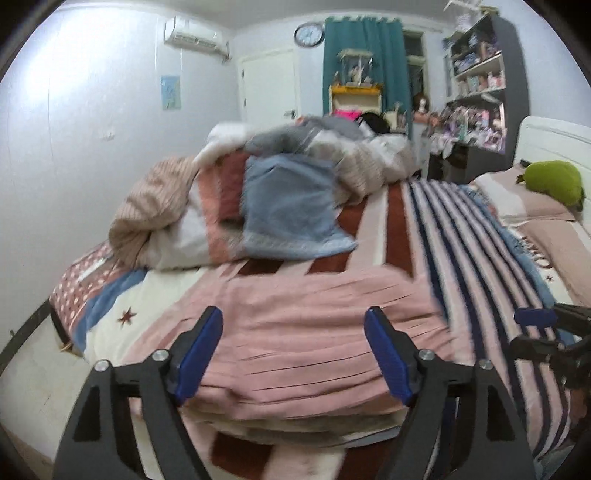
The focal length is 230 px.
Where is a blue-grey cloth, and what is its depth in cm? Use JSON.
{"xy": [288, 192], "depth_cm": 45.9}
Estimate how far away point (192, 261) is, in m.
0.452
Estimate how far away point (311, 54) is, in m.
2.185
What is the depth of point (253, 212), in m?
0.414
